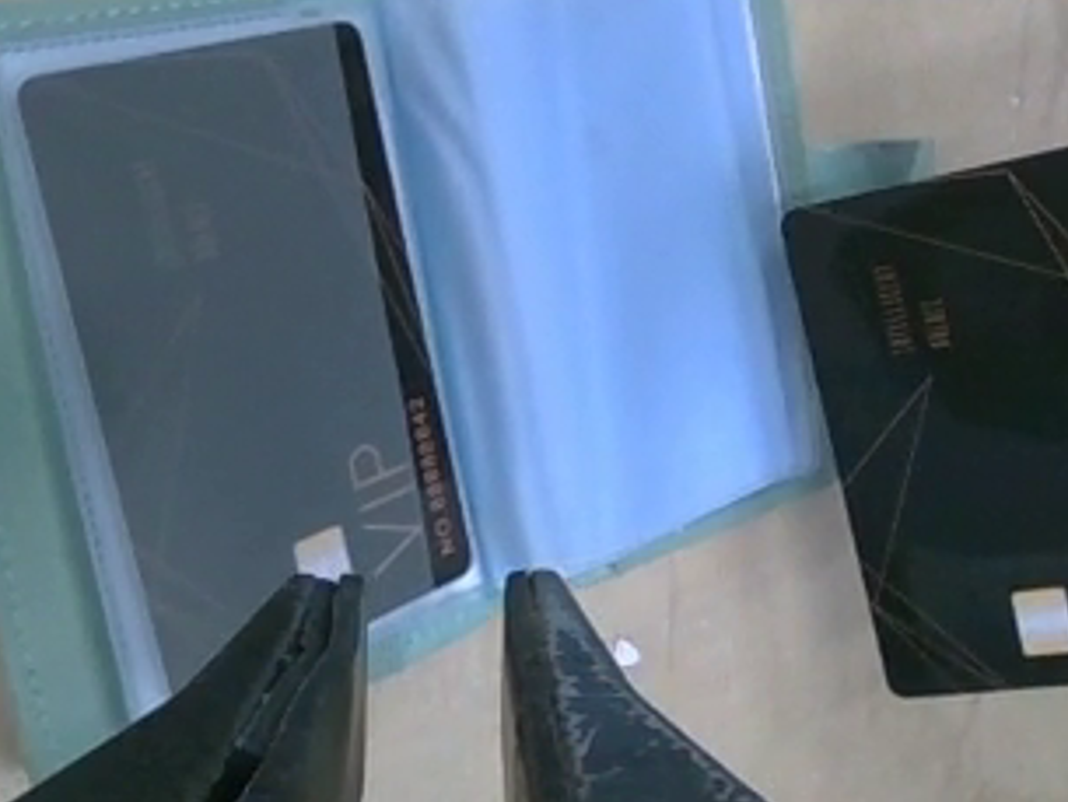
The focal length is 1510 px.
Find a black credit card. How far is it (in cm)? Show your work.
Position in the image: (975, 295)
Endpoints: (950, 177), (1061, 680)
Span in the image = sqrt((1061 - 950)^2 + (680 - 177)^2) = 515 px
Real span ≈ 8.2 cm
Depth = focal length * real span / span in the image = 1510 * 8.2 / 515 = 24.0 cm
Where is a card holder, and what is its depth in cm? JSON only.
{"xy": [576, 57], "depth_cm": 23.6}
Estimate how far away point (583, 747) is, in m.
0.10
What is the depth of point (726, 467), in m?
0.26
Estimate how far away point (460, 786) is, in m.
0.24
